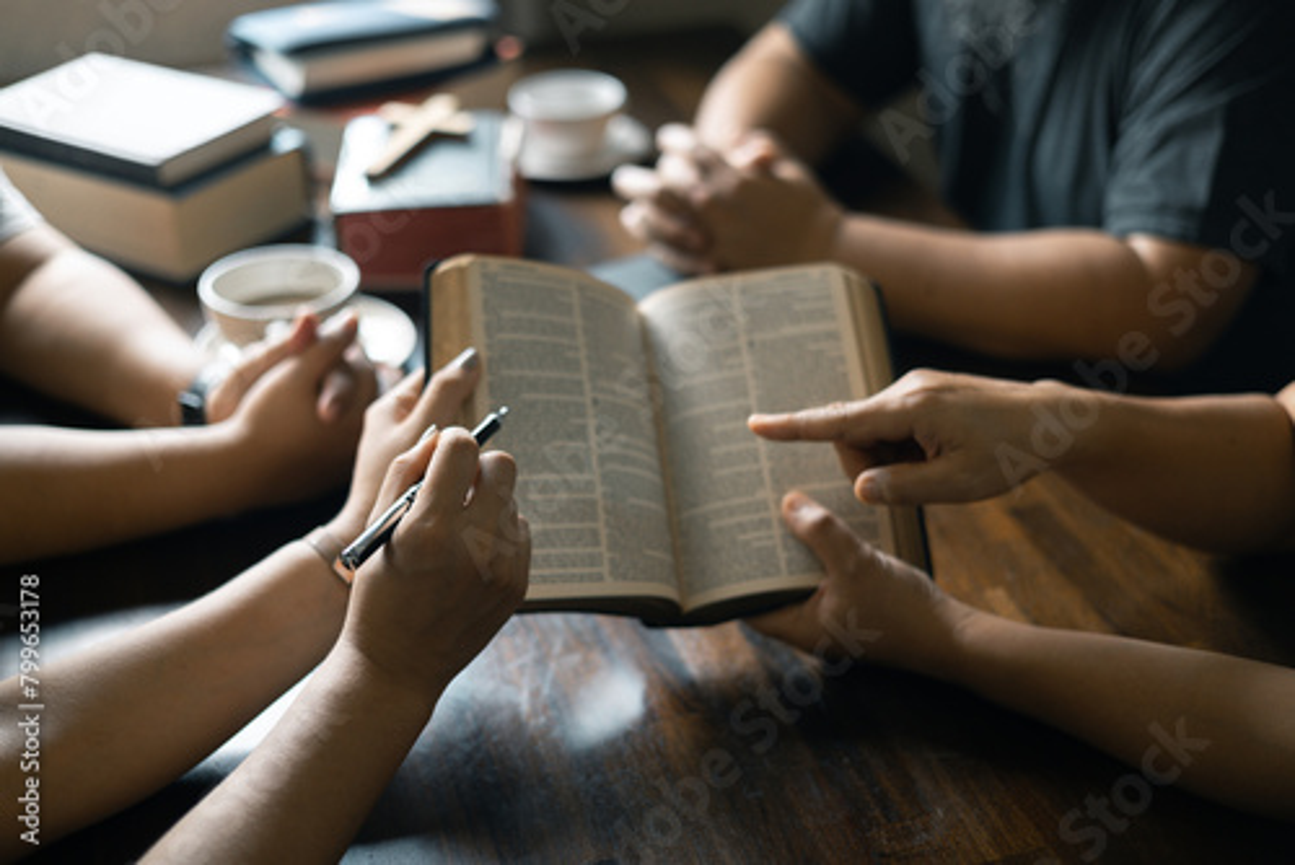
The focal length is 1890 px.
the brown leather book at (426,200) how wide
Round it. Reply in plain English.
The true width of the brown leather book at (426,200) is 13cm.
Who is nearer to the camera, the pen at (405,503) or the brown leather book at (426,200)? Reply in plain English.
Of the pen at (405,503) and the brown leather book at (426,200), the lower depth value goes to the pen.
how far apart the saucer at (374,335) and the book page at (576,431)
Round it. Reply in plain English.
The saucer at (374,335) and the book page at (576,431) are 26cm apart.
